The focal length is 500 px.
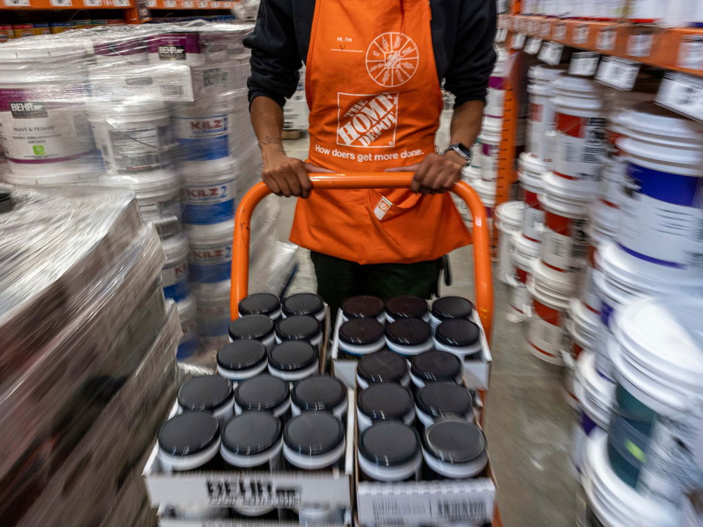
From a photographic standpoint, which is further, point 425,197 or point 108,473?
point 425,197

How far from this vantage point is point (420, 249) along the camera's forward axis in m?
1.39

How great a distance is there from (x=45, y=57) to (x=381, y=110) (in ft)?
3.65

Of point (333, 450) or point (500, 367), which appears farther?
point (500, 367)

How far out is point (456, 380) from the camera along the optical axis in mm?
833

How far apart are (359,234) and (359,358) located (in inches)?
21.5

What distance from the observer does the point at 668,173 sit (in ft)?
2.97

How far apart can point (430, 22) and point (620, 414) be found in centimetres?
97

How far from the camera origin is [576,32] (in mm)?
1352

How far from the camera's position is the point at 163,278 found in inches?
72.3

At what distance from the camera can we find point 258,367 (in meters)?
0.86

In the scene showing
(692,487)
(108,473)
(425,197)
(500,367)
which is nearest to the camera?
(692,487)

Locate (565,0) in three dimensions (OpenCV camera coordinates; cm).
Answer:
(66, -81, 155)

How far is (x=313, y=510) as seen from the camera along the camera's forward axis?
0.69 meters

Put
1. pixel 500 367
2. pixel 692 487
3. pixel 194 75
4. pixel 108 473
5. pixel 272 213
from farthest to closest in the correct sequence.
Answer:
pixel 272 213
pixel 500 367
pixel 194 75
pixel 108 473
pixel 692 487

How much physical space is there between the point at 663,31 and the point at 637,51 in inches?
4.7

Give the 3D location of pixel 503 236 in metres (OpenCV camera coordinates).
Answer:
(0.83, -0.15, 2.75)

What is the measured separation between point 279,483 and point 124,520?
41cm

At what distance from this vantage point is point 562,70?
6.03 feet

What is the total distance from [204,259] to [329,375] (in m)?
1.27

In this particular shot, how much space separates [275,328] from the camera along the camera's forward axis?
0.97m

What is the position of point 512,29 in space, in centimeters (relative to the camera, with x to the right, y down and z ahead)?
(81, -118, 254)

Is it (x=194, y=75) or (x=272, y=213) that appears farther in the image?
(x=272, y=213)
